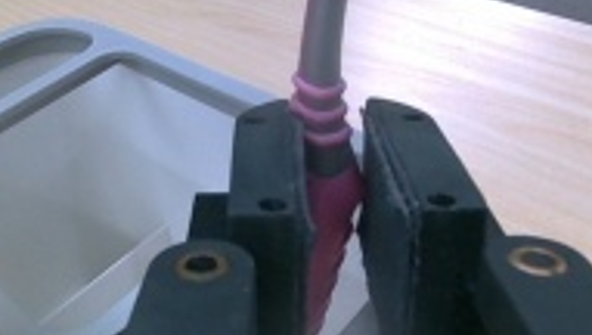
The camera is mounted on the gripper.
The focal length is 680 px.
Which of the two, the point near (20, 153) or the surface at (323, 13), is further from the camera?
the point near (20, 153)
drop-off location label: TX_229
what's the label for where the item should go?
The drop-off label is TX_229.
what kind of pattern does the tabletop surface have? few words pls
light wood grain
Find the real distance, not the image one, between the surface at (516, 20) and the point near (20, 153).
around 306 millimeters
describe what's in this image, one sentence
Two black gripper jaws are around a pink and grey handle-like object with raised pink rings, with a grey bin beside it on a light wood-look surface.
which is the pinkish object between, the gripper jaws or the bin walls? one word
jaws
